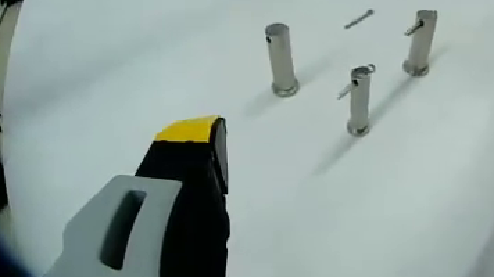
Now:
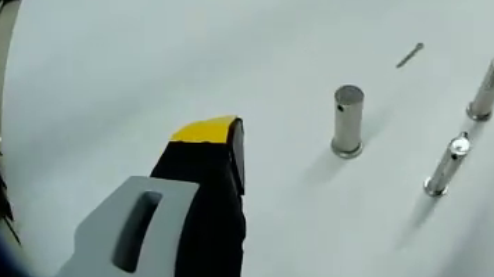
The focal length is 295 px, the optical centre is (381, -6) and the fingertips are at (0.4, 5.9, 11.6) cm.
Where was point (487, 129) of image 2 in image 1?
[422, 82]
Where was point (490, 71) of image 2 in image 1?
[416, 23]
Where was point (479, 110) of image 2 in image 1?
[414, 64]
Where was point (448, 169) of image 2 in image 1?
[357, 101]
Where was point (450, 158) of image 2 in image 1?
[352, 85]
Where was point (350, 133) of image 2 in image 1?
[282, 69]
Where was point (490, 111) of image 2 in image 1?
[426, 66]
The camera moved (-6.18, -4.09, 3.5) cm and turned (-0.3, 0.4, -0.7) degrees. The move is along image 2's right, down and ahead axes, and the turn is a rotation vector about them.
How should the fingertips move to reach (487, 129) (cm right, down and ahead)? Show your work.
In image 1: (422, 82)
Lens distortion: too large to triangulate
Depth by eye ≈ 24.2 cm
Right of the camera ≈ 9.9 cm
Down from the camera ≈ 12.6 cm
From the fingertips = (right, down, depth) - fingertips = (9.9, 12.6, 24.2) - (0.4, 5.9, 11.6) = (9.5, 6.7, 12.6) cm
Between the fingers? no
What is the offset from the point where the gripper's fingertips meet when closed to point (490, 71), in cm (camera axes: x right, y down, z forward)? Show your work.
In image 1: (416, 23)
Lens distortion: too large to triangulate
Depth by eye ≈ 23.1 cm
Right of the camera ≈ 9.2 cm
Down from the camera ≈ 6.5 cm
From the fingertips = (right, down, depth) - fingertips = (9.2, 6.5, 23.1) - (0.4, 5.9, 11.6) = (8.8, 0.6, 11.5) cm
Between the fingers? no
